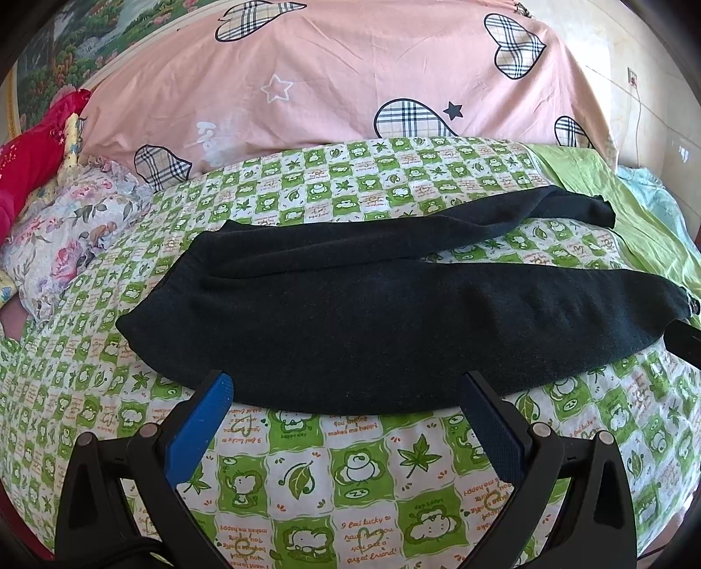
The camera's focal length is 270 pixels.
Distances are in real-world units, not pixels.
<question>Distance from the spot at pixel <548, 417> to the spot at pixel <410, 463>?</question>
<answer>11.5cm</answer>
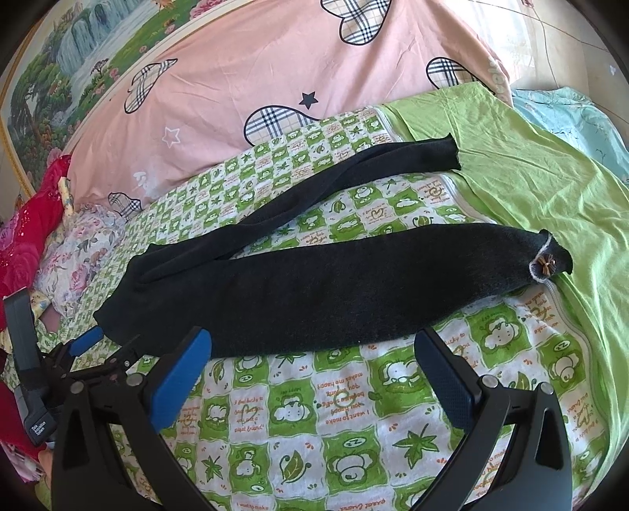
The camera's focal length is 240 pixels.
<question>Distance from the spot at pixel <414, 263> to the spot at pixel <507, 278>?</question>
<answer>7.2cm</answer>
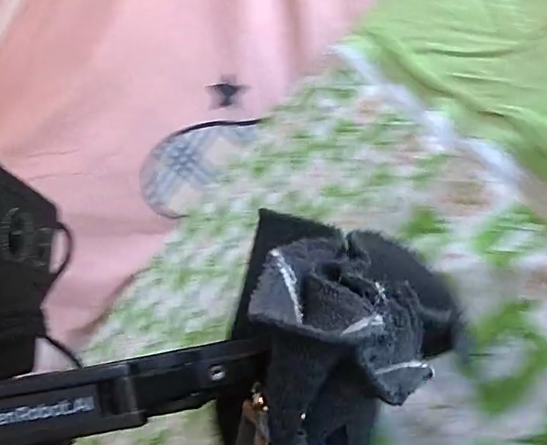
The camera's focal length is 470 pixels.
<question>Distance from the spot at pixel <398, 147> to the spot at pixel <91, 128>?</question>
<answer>38.4cm</answer>
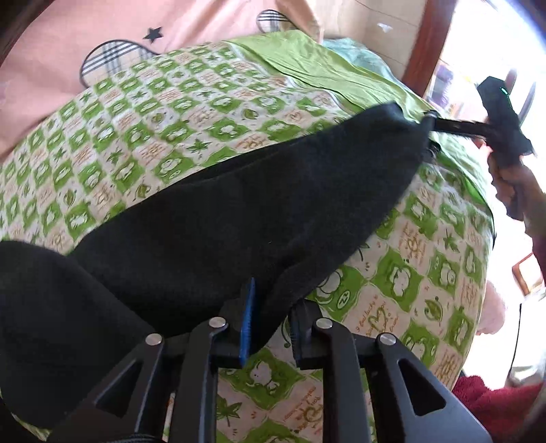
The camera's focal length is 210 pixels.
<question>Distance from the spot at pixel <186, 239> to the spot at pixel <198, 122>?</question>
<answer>16.8cm</answer>
